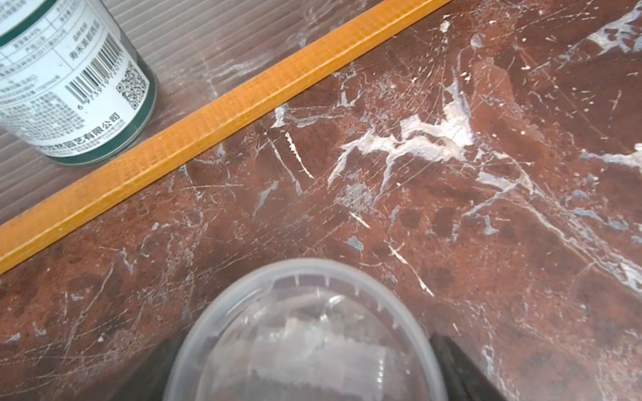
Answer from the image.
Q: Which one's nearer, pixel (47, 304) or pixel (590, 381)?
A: Pixel (590, 381)
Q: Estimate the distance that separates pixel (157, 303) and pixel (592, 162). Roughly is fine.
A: Around 23 cm
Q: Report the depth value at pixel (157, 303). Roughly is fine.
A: Around 17 cm
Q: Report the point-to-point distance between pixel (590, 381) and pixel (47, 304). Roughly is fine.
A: Around 25 cm
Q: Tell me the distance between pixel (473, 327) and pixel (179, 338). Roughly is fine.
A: Around 13 cm
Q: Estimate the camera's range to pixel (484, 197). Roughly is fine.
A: Around 17 cm
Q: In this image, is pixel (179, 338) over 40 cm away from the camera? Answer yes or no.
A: No
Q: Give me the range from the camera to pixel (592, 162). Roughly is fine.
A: Around 18 cm
